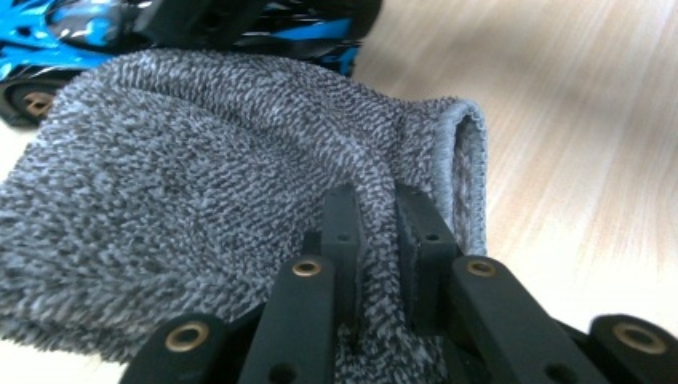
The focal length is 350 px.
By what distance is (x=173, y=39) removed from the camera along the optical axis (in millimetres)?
102

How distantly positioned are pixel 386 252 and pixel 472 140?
0.05 metres

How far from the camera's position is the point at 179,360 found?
0.05 metres

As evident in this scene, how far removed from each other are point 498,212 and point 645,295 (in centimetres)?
5.6

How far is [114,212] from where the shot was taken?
0.08 meters

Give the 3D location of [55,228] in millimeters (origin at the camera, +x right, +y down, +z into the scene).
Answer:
(-62, 8, 75)

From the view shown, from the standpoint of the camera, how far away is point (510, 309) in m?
0.06

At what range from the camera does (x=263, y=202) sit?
0.09 meters

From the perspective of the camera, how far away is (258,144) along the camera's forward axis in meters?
0.10

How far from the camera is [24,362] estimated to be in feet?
0.29

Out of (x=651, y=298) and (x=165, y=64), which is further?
(x=651, y=298)

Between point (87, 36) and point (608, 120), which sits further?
point (608, 120)

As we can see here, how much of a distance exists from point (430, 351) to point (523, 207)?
78 mm

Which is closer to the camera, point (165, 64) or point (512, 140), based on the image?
point (165, 64)

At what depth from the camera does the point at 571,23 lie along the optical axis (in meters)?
0.18

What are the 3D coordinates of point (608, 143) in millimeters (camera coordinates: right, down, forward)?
(117, -21, 147)
